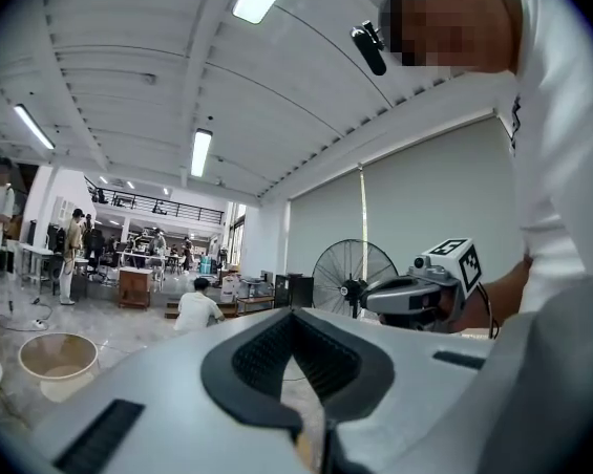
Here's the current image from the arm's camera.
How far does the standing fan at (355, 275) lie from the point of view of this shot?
The range from the camera to the standing fan at (355, 275) is 121 centimetres.
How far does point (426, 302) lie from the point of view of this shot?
The range from the camera to point (426, 302) is 18 centimetres.
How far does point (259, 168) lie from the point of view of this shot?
The range from the camera to point (259, 168) is 287 centimetres.
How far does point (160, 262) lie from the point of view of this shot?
The range from the camera to point (160, 262) is 327 centimetres.
